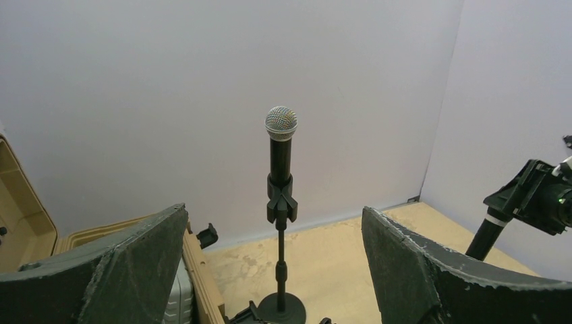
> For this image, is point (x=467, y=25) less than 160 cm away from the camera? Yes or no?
yes
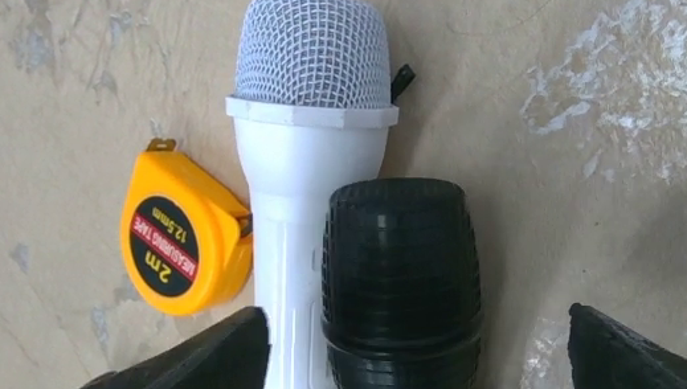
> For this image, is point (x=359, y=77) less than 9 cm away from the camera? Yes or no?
no
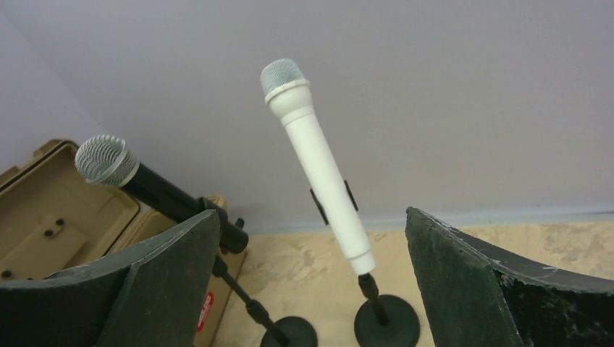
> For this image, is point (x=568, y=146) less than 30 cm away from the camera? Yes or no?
no
